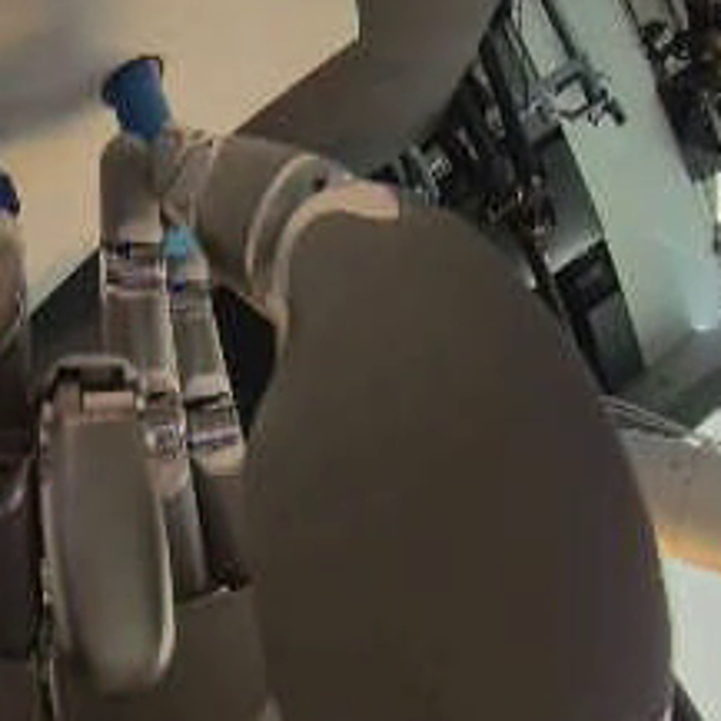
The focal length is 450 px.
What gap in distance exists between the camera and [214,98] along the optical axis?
171mm

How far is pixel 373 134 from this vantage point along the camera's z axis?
43.2 centimetres

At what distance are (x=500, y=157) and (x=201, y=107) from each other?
0.479 metres

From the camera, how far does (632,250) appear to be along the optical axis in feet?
8.460

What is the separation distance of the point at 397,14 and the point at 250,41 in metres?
0.107

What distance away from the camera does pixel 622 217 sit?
252.1cm

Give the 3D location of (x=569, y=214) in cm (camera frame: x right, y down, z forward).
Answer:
(69.2, -36.6, 135.5)

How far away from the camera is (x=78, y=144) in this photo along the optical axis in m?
0.126

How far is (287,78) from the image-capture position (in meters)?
0.203

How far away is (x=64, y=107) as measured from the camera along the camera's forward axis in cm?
10.5

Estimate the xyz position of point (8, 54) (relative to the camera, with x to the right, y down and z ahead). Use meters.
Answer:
(-0.082, -0.059, 0.073)

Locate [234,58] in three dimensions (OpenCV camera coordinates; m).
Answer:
(-0.048, -0.097, 0.155)

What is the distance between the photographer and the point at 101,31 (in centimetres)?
9.2

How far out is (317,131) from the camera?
31.5cm
